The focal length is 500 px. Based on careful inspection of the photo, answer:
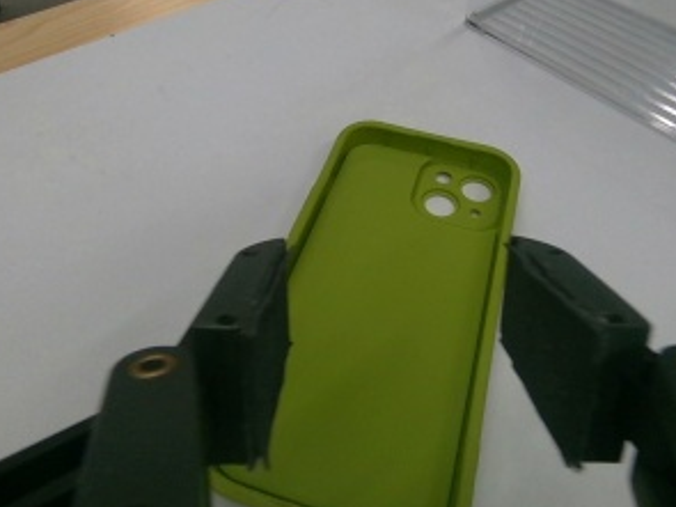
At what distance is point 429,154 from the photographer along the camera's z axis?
217mm

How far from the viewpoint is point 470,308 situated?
0.571 ft

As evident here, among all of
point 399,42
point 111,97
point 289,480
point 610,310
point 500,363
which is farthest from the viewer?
point 399,42

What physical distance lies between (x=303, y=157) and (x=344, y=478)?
0.438ft

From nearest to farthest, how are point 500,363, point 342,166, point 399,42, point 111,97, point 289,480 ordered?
1. point 289,480
2. point 500,363
3. point 342,166
4. point 111,97
5. point 399,42

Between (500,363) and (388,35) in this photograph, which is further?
(388,35)

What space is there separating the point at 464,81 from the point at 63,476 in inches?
9.64

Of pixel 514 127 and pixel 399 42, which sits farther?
pixel 399 42

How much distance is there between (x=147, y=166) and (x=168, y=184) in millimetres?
16

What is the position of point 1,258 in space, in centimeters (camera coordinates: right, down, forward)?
(-12.5, 0.2, 18.6)

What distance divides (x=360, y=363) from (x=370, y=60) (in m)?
0.17

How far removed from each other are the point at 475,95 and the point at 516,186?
72 mm

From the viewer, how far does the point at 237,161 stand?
0.22 m

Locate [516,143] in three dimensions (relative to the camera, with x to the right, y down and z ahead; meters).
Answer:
(0.083, -0.051, 0.227)

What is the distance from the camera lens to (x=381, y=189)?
20.7cm

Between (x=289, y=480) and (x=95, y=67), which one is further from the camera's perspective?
(x=95, y=67)

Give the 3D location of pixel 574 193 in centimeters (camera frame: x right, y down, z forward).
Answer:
(10.0, -2.5, 20.8)

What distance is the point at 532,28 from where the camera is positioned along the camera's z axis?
0.28 m

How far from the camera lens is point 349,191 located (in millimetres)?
206

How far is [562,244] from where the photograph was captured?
0.630ft

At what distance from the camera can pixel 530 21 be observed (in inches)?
11.37

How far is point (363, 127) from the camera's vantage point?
218 millimetres
